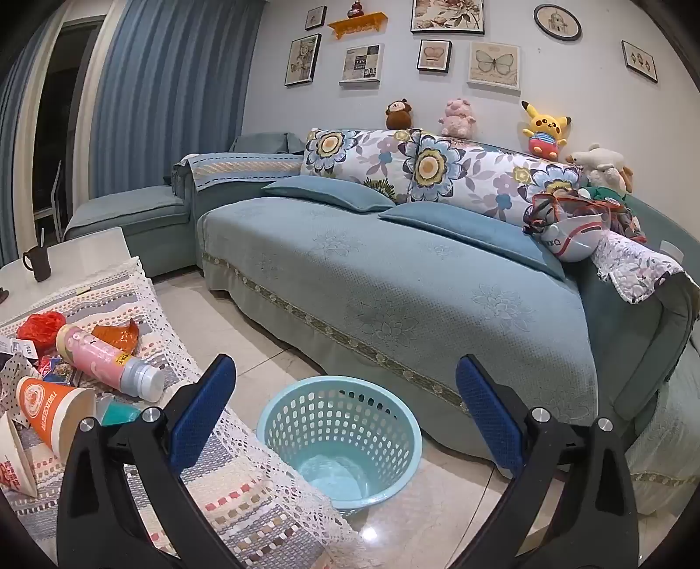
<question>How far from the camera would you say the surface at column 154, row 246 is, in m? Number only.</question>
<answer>1.115</answer>
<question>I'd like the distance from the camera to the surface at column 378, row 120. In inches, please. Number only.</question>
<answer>55.1</answer>
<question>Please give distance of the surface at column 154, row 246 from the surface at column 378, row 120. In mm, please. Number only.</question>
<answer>1441</answer>
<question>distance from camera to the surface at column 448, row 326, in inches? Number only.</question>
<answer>20.6</answer>
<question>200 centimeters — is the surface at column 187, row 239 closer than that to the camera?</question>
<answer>Yes.</answer>
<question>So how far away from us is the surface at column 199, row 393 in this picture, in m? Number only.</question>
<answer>0.077</answer>
